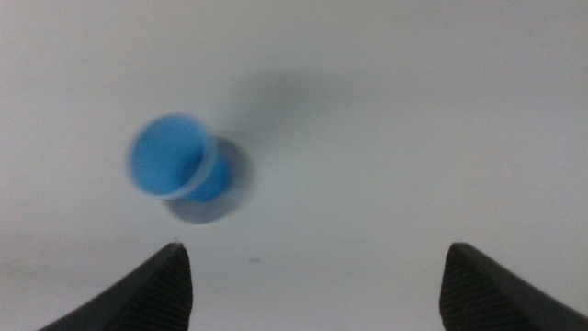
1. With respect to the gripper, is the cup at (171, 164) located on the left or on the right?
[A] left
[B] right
A
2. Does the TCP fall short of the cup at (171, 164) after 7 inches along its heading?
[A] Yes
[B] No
A
